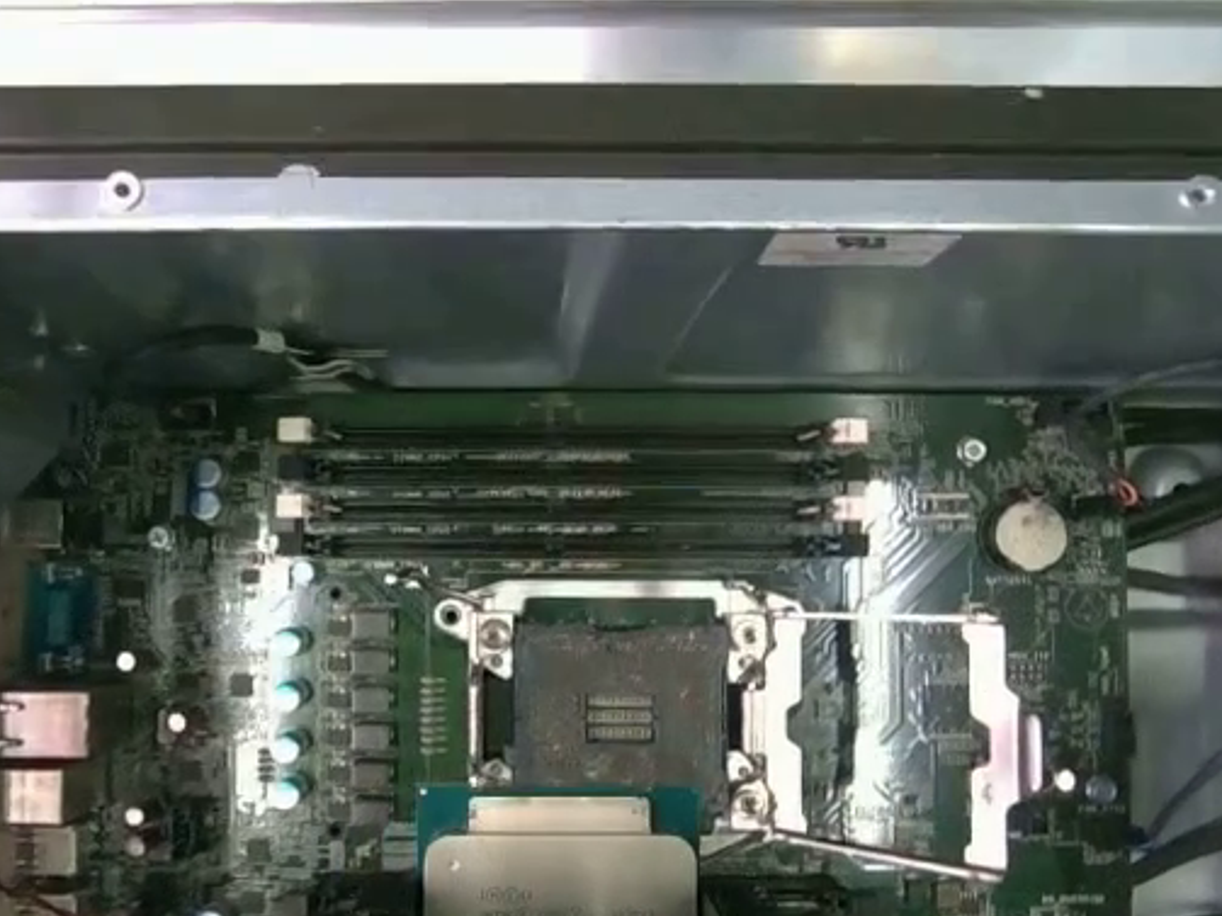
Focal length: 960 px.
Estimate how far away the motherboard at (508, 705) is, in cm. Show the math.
Actual span ≈ 30.3 cm
Edge pixels: (1, 701), (1123, 710)
Span in pixels = √((1123 − 1)² + (710 − 701)²) = 1122 px
Depth = focal length × actual span / span in pixels = 960 × 30.3 / 1122 = 25.9 cm
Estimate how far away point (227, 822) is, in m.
0.27
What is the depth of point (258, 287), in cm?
16.4
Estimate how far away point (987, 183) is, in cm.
12.2
